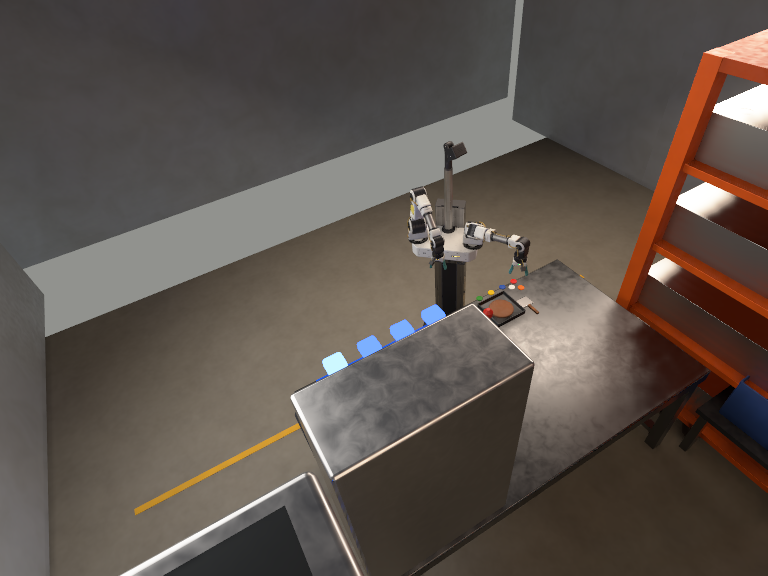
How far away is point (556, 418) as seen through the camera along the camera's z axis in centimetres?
248.6

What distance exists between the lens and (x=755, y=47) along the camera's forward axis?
6.800ft

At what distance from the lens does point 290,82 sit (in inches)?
220.57

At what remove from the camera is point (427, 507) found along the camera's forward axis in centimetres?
169.5

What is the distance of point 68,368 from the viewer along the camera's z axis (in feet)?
13.770

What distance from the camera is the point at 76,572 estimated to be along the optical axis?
296.5 centimetres

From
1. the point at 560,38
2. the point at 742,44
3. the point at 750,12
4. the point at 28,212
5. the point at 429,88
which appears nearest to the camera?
the point at 742,44

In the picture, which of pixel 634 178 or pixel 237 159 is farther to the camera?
pixel 237 159

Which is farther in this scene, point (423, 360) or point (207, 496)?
point (207, 496)

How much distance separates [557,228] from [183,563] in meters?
4.890

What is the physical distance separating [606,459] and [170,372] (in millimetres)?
3478

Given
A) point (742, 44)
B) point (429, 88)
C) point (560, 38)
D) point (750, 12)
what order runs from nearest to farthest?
point (742, 44), point (750, 12), point (560, 38), point (429, 88)

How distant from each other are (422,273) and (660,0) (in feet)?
11.040

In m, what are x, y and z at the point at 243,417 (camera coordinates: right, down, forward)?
(-1.094, 1.008, 3.661)

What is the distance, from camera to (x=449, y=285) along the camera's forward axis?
139.37 inches

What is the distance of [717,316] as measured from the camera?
2680mm

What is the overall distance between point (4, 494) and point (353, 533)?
267.2cm

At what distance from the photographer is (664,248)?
2715mm

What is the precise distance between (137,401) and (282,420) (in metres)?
1.277

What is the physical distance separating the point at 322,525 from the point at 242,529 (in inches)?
4.61

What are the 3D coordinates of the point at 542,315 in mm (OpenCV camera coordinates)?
(1013, 176, 3005)

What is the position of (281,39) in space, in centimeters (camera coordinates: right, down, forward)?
(-115.1, -279.0, 527.9)

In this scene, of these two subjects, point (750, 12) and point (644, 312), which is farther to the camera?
point (750, 12)
